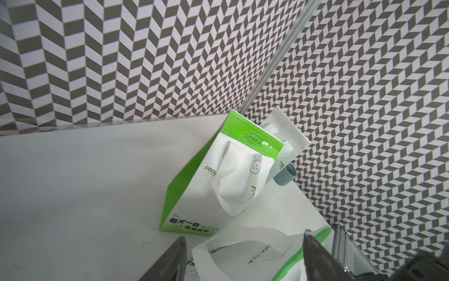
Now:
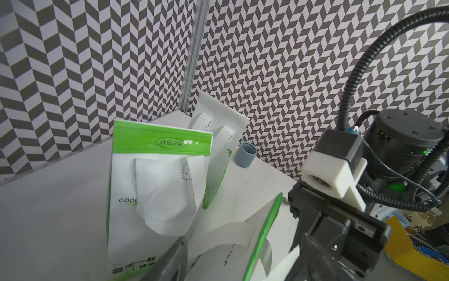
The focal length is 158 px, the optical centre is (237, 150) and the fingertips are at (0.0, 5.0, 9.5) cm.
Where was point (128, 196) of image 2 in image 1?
[212, 167]
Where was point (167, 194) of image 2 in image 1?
[236, 178]
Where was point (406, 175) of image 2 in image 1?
out of view
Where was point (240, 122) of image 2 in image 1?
[301, 143]
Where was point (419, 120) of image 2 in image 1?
out of view
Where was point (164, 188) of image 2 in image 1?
[238, 171]
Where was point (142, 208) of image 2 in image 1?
[219, 180]
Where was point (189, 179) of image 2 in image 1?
[254, 174]
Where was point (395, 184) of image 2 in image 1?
out of view
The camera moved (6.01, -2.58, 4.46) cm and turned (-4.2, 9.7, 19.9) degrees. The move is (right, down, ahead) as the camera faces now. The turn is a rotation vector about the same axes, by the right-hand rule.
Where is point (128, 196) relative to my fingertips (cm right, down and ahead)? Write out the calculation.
In image 1: (212, 167)
Lens distortion: small
Corrected for the turn = (212, 167) rotated by (4.2, -9.7, -19.9) degrees = (190, 168)
Parallax in x = 190 − 128 = 62 px
Pixels from centre = 190 − 237 = -47 px
Depth = (focal length × move right − pixels from centre × move ahead) / parallax = (158 × 6.01 − (-47) × 4.46) / 62 = (949.58 − (-209.62)) / 62 = 1159.2 / 62 = 18.7 cm
Right of the camera ≈ -13.1 cm
Down from the camera ≈ 5.1 cm
From the fingertips = (right, down, depth) − fingertips = (-13.1, 5.1, 18.7) − (0.0, 5.0, 9.5) = (-13.1, 0.1, 9.2) cm
Between the fingers? no
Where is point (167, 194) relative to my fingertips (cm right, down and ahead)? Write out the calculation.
In image 1: (236, 178)
Lens distortion: small
Corrected for the turn = (236, 178) rotated by (4.2, -9.7, -19.9) degrees = (217, 170)
Parallax in x = 217 − 167 = 50 px
Pixels from centre = 217 − 237 = -20 px
Depth = (focal length × move right − pixels from centre × move ahead) / parallax = (158 × 6.01 − (-20) × 4.46) / 50 = (949.58 − (-89.2)) / 50 = 1038.78 / 50 = 20.8 cm
Right of the camera ≈ -9.4 cm
Down from the camera ≈ 5.4 cm
From the fingertips = (right, down, depth) − fingertips = (-9.4, 5.4, 20.8) − (0.0, 5.0, 9.5) = (-9.4, 0.4, 11.3) cm
Between the fingers? no
